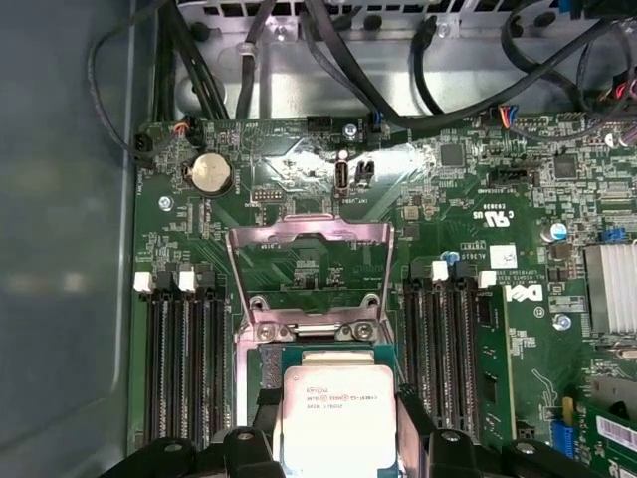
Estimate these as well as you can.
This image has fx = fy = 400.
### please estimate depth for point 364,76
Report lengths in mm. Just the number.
162

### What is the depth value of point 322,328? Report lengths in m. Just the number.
0.186

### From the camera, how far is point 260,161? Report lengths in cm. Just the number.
20.3

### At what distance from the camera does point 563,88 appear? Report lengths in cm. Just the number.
20.4

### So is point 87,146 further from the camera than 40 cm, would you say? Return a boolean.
False

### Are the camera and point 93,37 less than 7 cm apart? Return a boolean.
False

